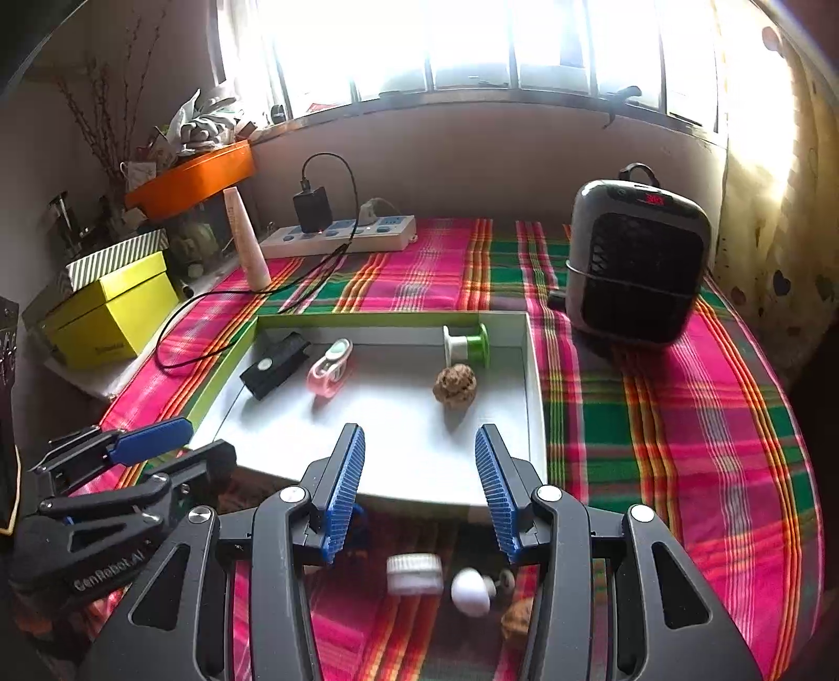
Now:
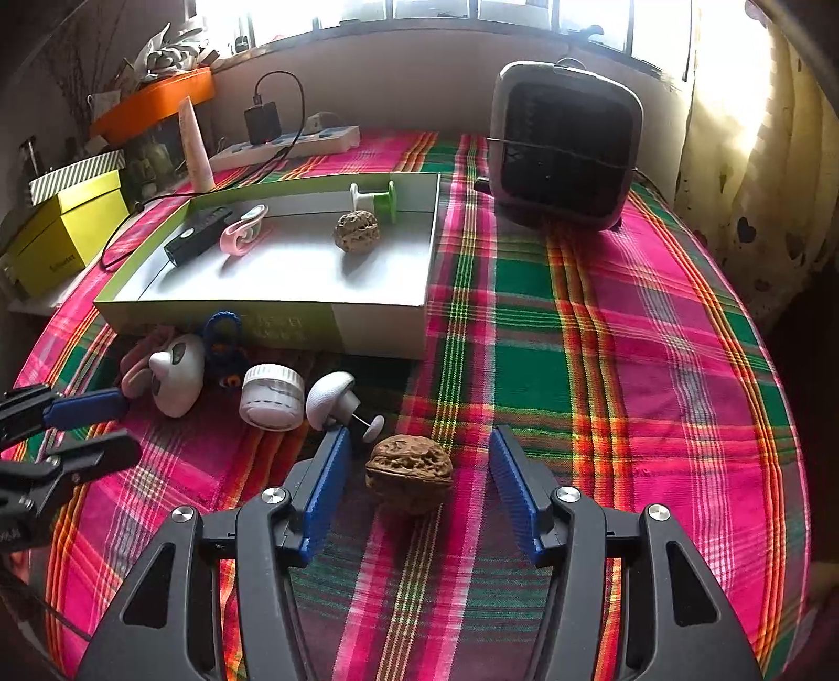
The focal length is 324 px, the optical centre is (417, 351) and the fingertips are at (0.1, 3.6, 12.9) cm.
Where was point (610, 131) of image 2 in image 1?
[683, 259]
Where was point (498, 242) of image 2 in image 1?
[582, 382]
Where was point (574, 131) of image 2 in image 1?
[653, 263]
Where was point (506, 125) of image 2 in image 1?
[590, 256]
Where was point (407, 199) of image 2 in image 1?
[494, 337]
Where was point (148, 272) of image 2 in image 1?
[225, 399]
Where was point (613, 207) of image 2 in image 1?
[681, 327]
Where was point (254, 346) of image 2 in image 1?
[375, 518]
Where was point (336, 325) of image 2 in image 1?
[467, 516]
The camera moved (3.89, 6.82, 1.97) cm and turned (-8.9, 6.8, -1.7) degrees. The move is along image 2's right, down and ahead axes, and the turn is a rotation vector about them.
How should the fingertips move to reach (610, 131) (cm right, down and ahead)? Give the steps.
In image 1: (683, 259)
Lens distortion: too large to triangulate
Depth by eye: about 15.7 cm
Right of the camera: about 13.6 cm
Down from the camera: about -15.5 cm
From the fingertips = (right, down, depth) - fingertips = (13.6, -15.5, 15.7) - (0.1, 3.6, 12.9) = (13.5, -19.1, 2.8) cm
Would closing now pinch that exact spot? no
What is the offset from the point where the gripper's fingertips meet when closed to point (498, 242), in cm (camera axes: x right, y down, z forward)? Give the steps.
In image 1: (582, 382)
Lens distortion: too large to triangulate
Depth by eye: about 21.4 cm
Right of the camera: about 5.7 cm
Down from the camera: about -7.7 cm
From the fingertips = (right, down, depth) - fingertips = (5.7, -7.7, 21.4) - (0.1, 3.6, 12.9) = (5.6, -11.3, 8.5) cm
Would closing now pinch that exact spot? no
